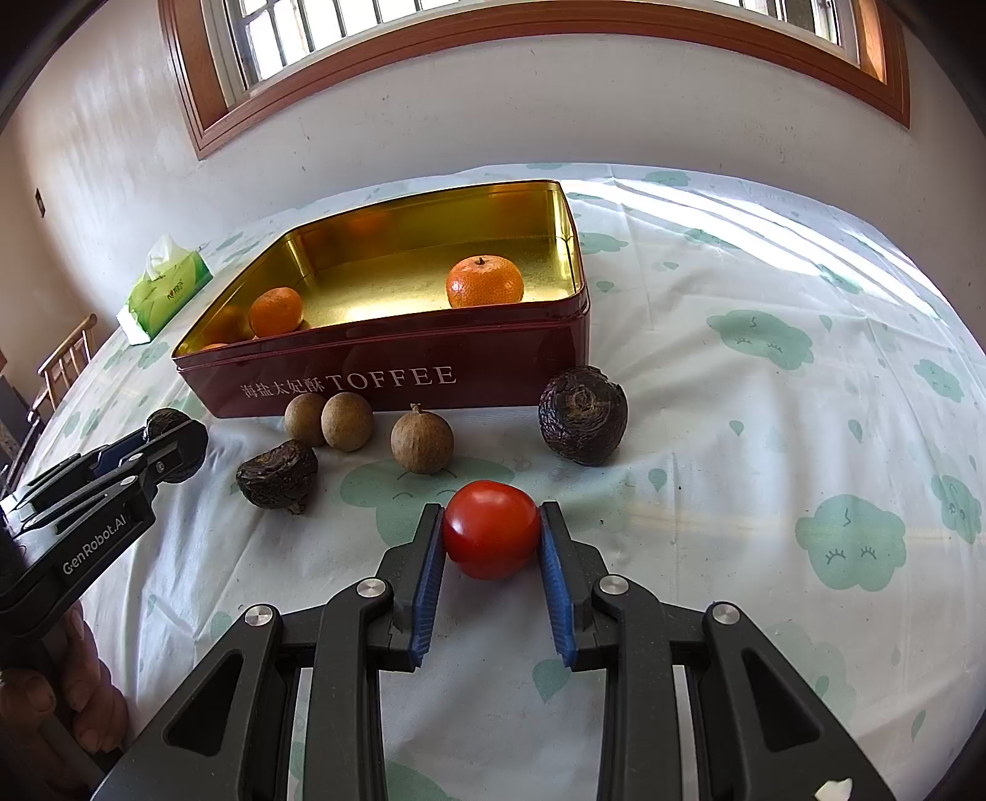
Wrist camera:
Operator: Could you tell me the width of the red tomato? A rough figure will do.
Robot: It measures about 1 inch.
Operator: Does the width of the brown fruit at (423, 443) exceed 0.4 inches? Reply YES or NO.
Robot: YES
Operator: how far away is the mandarin at (480, 279) from the brown fruit at (423, 443)
A rough figure will do.
Robot: 4 inches or so.
